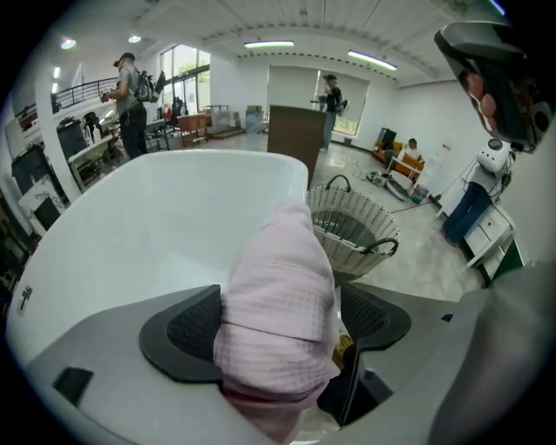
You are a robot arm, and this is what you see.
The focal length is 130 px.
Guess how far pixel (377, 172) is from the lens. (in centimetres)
Roughly 182.6 cm.

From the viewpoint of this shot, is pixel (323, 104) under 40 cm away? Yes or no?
No.

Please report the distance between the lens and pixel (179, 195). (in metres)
Roughly 0.412 m.

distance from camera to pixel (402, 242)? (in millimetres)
Roughly 942 mm.

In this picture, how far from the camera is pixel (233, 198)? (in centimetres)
Roughly 39.3 cm.

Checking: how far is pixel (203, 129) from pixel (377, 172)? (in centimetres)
Roughly 403.1 cm.

